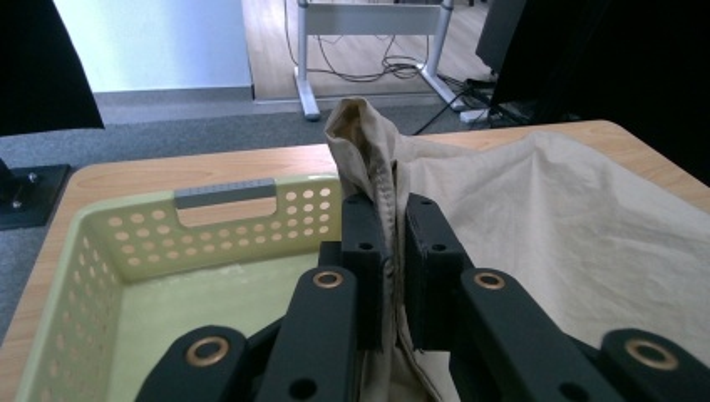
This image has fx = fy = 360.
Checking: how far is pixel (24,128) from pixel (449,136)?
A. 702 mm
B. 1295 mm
B. 1295 mm

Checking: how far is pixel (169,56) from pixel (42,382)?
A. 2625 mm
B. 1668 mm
B. 1668 mm

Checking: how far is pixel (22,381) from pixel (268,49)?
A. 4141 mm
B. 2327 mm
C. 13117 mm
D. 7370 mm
B. 2327 mm

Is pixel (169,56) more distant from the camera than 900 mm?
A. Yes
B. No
A. Yes

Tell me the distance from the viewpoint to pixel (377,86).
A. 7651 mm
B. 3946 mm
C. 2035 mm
C. 2035 mm

